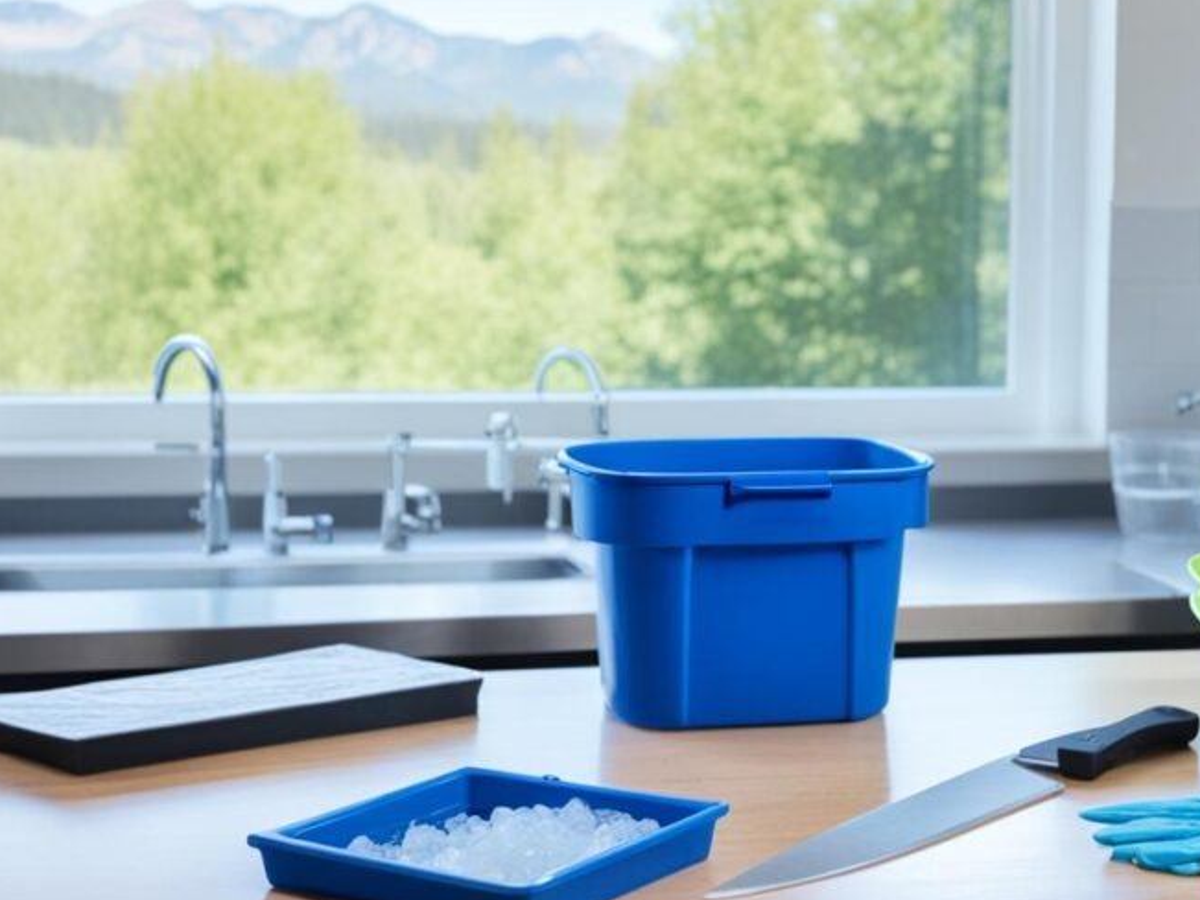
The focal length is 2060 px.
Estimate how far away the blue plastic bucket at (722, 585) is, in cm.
163.8
